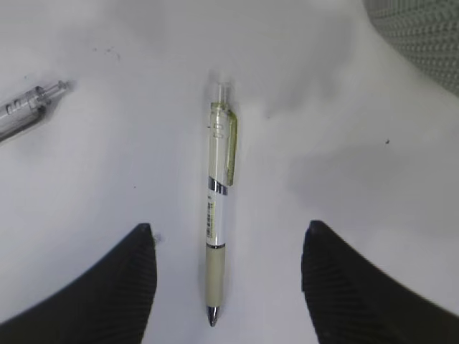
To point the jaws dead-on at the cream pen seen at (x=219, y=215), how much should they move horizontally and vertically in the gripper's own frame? left: 0.4 cm, down: 4.4 cm
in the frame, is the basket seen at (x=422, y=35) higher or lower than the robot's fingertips higher
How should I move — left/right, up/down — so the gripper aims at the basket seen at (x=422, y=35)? right: 8.7 cm, up: 5.8 cm
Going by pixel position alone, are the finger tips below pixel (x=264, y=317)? no
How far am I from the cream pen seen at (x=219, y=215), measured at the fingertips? 8.8 cm
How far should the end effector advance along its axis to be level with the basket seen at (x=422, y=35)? 6.2 cm
